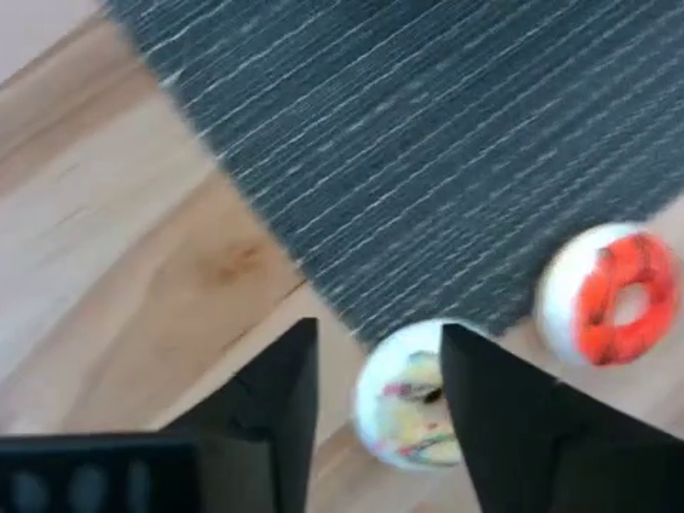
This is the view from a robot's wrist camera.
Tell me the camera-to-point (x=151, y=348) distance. 4.9 inches.
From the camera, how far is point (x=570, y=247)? 6.2 inches.
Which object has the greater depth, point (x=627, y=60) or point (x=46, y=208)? Point (x=627, y=60).
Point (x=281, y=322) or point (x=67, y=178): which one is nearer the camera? Point (x=67, y=178).
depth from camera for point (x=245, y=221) 4.9 inches.
